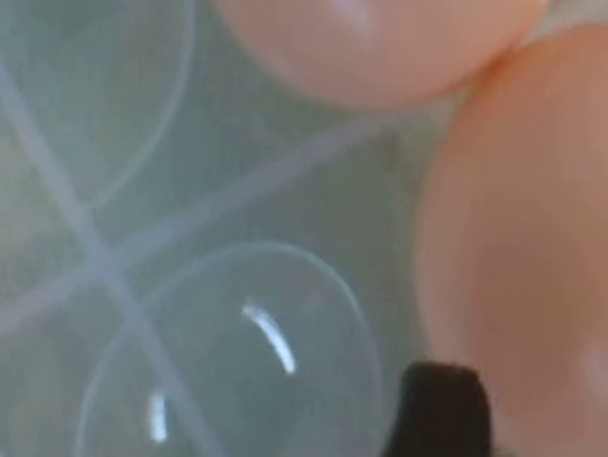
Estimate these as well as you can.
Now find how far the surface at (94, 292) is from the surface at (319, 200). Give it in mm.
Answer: 31 mm
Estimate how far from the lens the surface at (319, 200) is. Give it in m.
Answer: 0.166 m
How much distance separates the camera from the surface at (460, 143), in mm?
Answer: 138 mm
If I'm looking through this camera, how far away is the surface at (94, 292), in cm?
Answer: 16.7 cm
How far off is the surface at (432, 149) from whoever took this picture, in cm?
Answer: 16.5 cm
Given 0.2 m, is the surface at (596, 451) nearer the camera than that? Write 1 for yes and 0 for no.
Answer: 1
